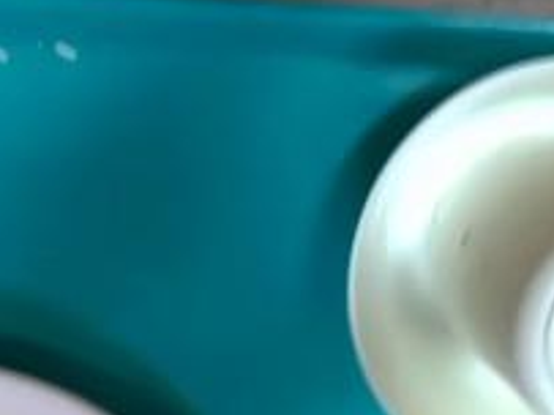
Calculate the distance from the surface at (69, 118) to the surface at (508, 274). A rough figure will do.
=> 0.14 m
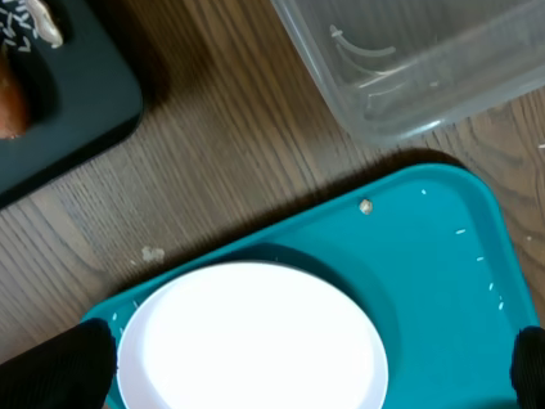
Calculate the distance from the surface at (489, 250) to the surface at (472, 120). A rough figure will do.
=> 0.09 m
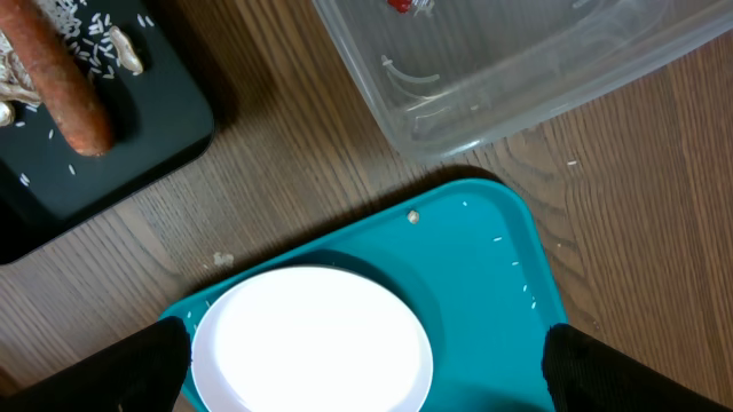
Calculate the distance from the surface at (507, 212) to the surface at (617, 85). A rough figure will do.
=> 0.11 m
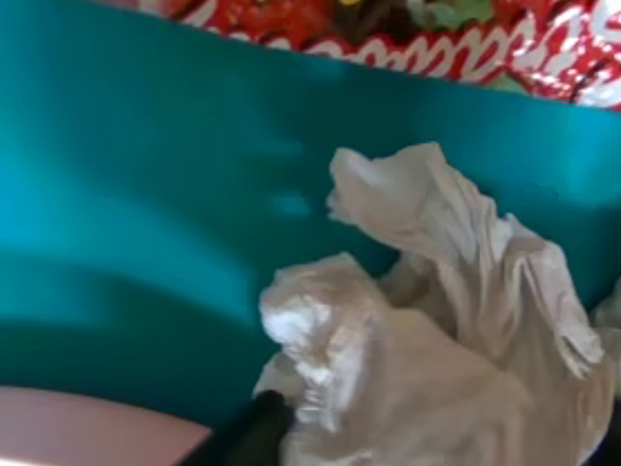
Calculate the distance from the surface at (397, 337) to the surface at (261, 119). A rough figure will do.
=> 0.03 m
